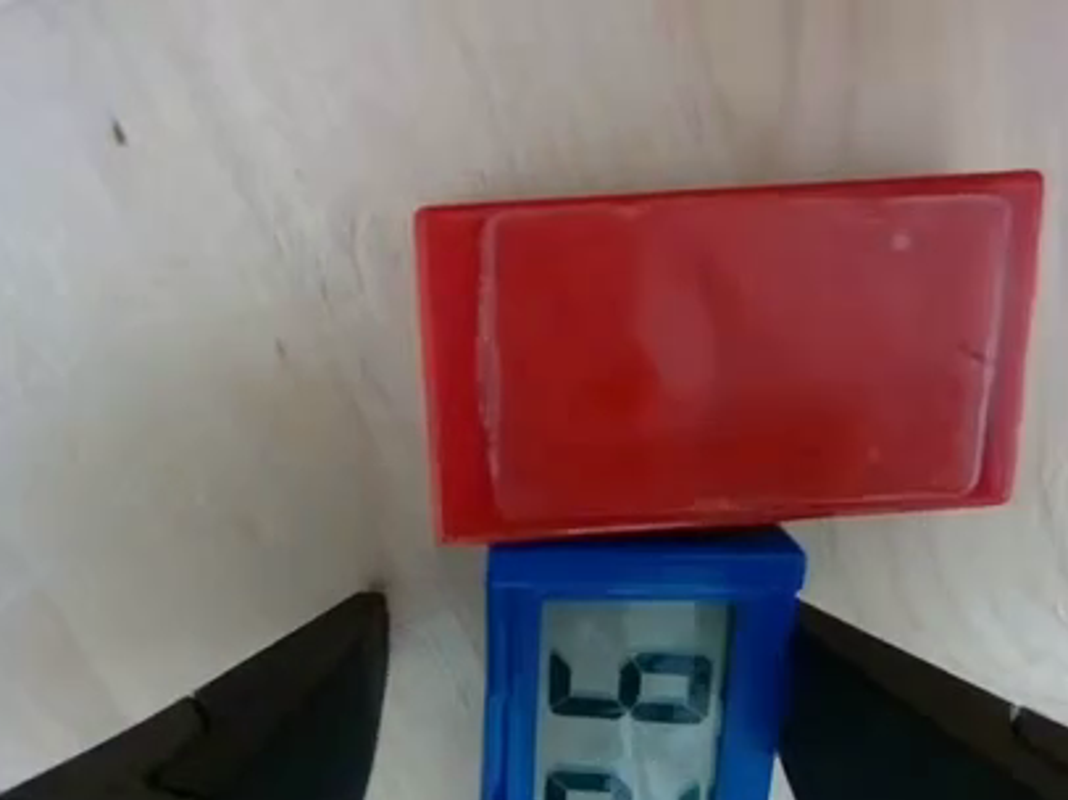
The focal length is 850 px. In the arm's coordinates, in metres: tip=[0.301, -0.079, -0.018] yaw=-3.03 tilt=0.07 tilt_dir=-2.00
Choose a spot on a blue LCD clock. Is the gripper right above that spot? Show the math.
Blue LCD clock: pixel (637, 751)
Where the gripper would land: (570, 630)
Error right in the picture ≈ 0.005 m
Error up in the picture ≈ -0.007 m
Picture right, in the arm's axes = (cos(yaw), sin(yaw)) = (cos(-3.03), sin(-3.03)) = (-0.994, -0.111)
Picture up, in the arm's axes = (-sin(yaw), cos(yaw)) = (0.111, -0.994)
Move = error right × picture right + error up × picture up = 0.005 × (-0.994, -0.111) + (-0.007) × (0.111, -0.994) = (-0.006, 0.006) m
New position = tip + move = (0.301, -0.079) + (-0.006, 0.006) = (0.295, -0.073) m
Length of the move = √((-0.006)² + 0.006²) = 0.008 m
Lined up (within 0.02 m)? 0.008 < 0.02, so yes
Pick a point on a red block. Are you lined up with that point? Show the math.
Red block: pixel (727, 356)
Where the gripper would land: (570, 630)
Error right in the picture ≈ 0.011 m
Error up in the picture ≈ 0.038 m
Picture right, in the arm's axes = (cos(yaw), sin(yaw)) = (cos(-3.03), sin(-3.03)) = (-0.994, -0.111)
Picture up, in the arm's axes = (-sin(yaw), cos(yaw)) = (0.111, -0.994)
Move = error right × picture right + error up × picture up = 0.011 × (-0.994, -0.111) + 0.038 × (0.111, -0.994) = (-0.007, -0.039) m
New position = tip + move = (0.301, -0.079) + (-0.007, -0.039) = (0.294, -0.118) m
Length of the move = √((-0.007)² + (-0.039)²) = 0.040 m
Lined up (within 0.02 m)? 0.040 ≥ 0.02, so no
